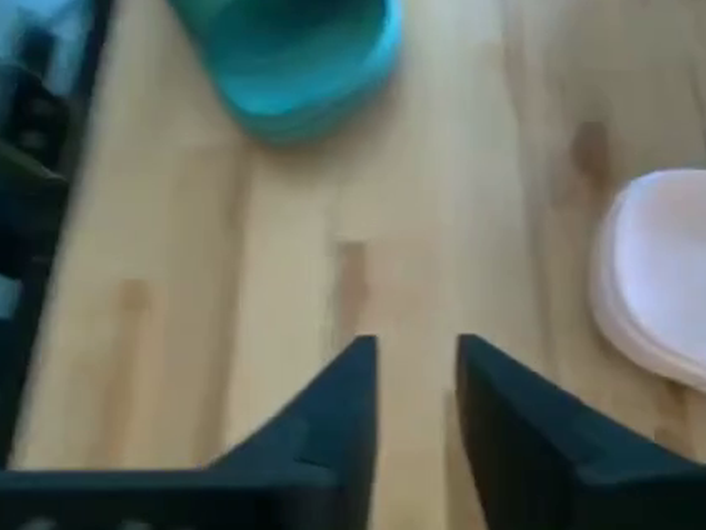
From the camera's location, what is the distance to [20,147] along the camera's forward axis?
25.5cm

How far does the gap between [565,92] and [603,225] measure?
2.84 inches

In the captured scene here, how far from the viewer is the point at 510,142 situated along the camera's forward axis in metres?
0.243

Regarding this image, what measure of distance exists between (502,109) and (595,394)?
0.437 ft

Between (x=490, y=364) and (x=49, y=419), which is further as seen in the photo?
(x=49, y=419)

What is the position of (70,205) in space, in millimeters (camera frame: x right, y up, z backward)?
(-142, 30, -276)

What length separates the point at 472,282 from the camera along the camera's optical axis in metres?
0.223

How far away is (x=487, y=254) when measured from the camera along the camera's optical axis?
22.6 cm

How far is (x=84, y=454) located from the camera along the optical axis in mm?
228

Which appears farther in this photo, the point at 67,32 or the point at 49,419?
the point at 67,32

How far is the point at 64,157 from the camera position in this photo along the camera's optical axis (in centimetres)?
27.4

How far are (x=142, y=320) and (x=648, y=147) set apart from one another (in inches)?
9.30

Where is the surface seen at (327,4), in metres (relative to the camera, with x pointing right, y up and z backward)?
(-0.012, 0.125, -0.258)

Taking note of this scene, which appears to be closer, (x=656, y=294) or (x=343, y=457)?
(x=343, y=457)

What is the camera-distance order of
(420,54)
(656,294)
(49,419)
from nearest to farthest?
(656,294)
(49,419)
(420,54)

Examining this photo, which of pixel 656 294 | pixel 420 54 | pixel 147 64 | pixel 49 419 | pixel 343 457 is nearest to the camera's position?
pixel 343 457

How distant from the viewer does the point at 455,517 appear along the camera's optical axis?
19.3 cm

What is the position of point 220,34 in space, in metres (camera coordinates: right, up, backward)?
(-0.062, 0.108, -0.254)

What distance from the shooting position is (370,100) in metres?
0.265

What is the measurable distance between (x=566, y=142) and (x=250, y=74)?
148 mm

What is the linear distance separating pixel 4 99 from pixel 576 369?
0.275 meters

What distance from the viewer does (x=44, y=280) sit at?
261mm

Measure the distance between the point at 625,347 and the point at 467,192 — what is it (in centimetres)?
9.1
